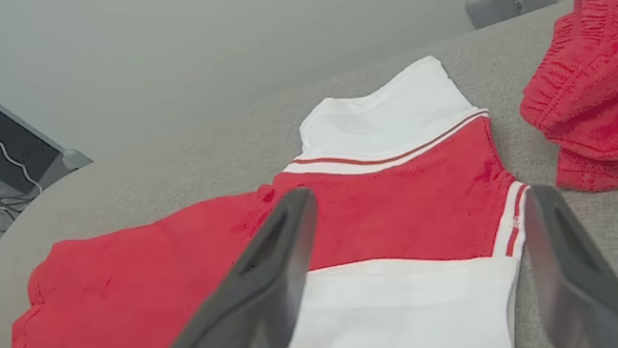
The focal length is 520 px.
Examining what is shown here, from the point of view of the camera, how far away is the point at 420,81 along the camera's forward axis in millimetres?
376

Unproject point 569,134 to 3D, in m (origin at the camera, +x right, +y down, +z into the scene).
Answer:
(0.119, -0.017, 0.223)

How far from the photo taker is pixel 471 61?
364 mm

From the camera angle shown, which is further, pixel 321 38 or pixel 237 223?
pixel 321 38

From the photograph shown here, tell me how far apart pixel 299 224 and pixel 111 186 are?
0.56 metres

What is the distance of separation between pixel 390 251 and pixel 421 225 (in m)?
0.02

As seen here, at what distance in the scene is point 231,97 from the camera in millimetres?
942

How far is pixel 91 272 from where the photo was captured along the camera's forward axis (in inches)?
18.13

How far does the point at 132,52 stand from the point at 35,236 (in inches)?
14.51

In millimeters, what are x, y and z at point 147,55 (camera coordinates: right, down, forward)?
(-262, -198, 910)

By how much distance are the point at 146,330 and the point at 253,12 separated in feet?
1.70

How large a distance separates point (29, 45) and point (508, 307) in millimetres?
980

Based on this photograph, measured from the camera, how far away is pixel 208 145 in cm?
53.6

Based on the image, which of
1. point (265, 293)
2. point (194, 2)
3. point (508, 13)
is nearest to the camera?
point (265, 293)

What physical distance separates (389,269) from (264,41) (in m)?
0.61

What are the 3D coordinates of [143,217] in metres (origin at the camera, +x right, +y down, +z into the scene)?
(-0.142, 0.036, 0.503)

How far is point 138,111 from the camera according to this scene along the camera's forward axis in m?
1.05

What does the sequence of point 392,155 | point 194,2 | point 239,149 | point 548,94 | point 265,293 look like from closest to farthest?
point 265,293 < point 548,94 < point 392,155 < point 239,149 < point 194,2

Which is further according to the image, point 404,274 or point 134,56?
point 134,56

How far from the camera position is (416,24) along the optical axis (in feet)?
2.32

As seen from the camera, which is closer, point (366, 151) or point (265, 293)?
point (265, 293)

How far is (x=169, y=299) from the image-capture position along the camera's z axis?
384mm

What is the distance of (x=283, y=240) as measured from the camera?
0.09m
